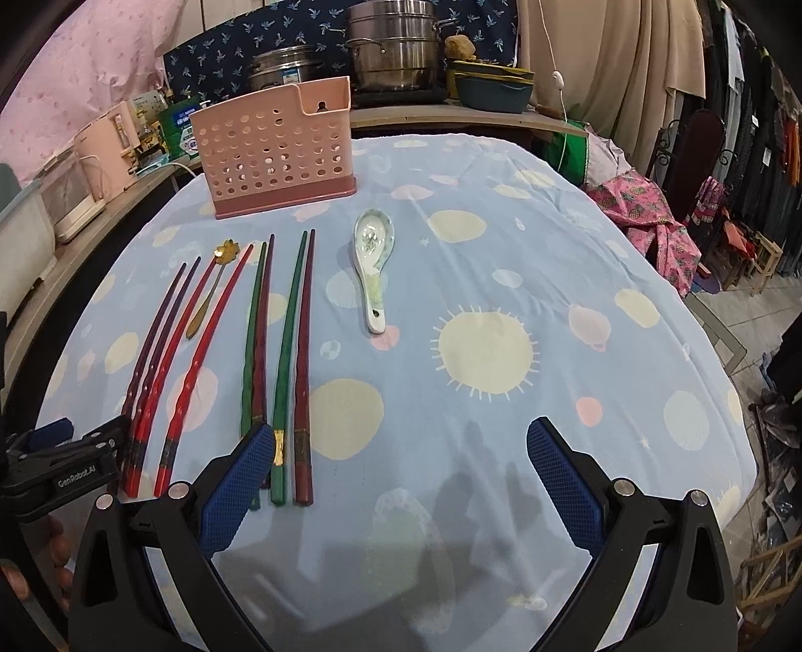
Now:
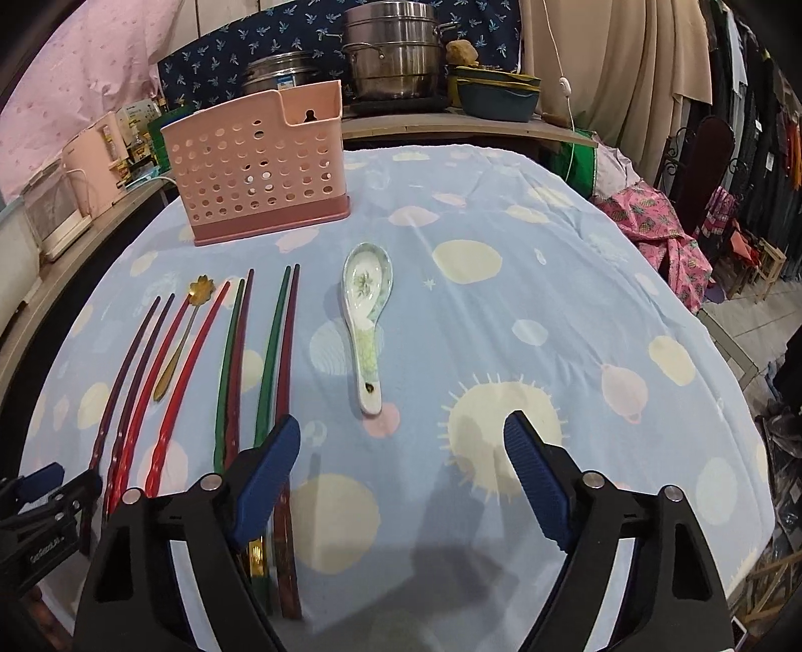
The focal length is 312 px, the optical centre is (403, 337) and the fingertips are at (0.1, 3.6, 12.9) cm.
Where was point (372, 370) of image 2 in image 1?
[378, 301]
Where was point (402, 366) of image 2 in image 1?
[401, 300]
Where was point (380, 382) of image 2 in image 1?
[384, 310]
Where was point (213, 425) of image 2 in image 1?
[243, 349]
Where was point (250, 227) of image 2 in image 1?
[268, 202]
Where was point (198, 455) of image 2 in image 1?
[228, 374]
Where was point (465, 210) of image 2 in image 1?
[457, 187]
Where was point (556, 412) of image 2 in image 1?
[528, 336]
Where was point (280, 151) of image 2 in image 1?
[298, 136]
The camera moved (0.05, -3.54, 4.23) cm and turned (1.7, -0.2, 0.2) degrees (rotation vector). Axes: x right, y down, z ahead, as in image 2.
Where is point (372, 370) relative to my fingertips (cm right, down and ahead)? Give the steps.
Match in image 1: (378, 301)
Lens distortion: small
Without the rotation = (378, 301) rotated by (-1.7, 0.2, -0.2) degrees = (379, 310)
Shift in y = 310 − 370 = -60 px
Pixels from centre = 310 − 337 = -27 px
Depth = (focal length × move down − pixels from centre × move ahead) / shift = (312 × (-3.54) − (-27) × 4.23) / (-60) = (-1104.48 − (-114.21)) / (-60) = -990.27 / (-60) = 16.5 cm
Right of the camera = (x − centre x) × depth / focal length = (372 − 403) × 16.5 / 312 = -1.6 cm
Down from the camera = (y − centre y) × depth / focal length = (370 − 337) × 16.5 / 312 = 1.7 cm
Offset = (right, down, depth) − fingertips = (-1.6, 1.7, 16.5) − (0.1, 3.6, 12.9) = (-1.7, -1.9, 3.6) cm
Is that point where the fingertips would close? no
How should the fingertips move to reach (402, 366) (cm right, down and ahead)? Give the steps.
Match in image 1: (401, 300)
Lens distortion: small
Without the rotation = (401, 300) rotated by (-1.7, 0.2, -0.2) degrees = (402, 309)
Shift in y = 309 − 366 = -57 px
Pixels from centre = 309 − 337 = -28 px
Depth = (focal length × move down − pixels from centre × move ahead) / shift = (312 × (-3.54) − (-28) × 4.23) / (-57) = (-1104.48 − (-118.44)) / (-57) = -986.04 / (-57) = 17.3 cm
Right of the camera = (x − centre x) × depth / focal length = (402 − 403) × 17.3 / 312 = -0.1 cm
Down from the camera = (y − centre y) × depth / focal length = (366 − 337) × 17.3 / 312 = 1.6 cm
Offset = (right, down, depth) − fingertips = (-0.1, 1.6, 17.3) − (0.1, 3.6, 12.9) = (-0.2, -2.0, 4.4) cm
Is that point where the fingertips would close? no
